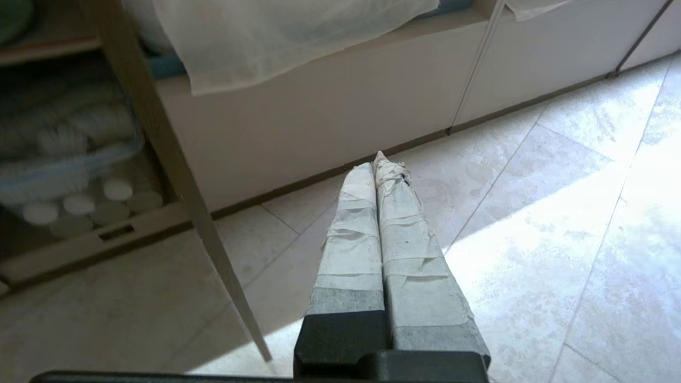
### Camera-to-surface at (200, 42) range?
Roughly 26.0 inches.

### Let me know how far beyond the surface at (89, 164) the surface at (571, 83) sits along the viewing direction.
29.1 inches.

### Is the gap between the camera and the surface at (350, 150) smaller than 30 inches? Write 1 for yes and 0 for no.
0

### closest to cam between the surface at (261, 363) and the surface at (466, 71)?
Going with the surface at (261, 363).

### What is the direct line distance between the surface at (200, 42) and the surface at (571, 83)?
I'd say 57.9 inches.

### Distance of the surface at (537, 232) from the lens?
I'd estimate 41.1 inches.

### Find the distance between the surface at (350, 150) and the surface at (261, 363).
They're about 23.7 inches apart.

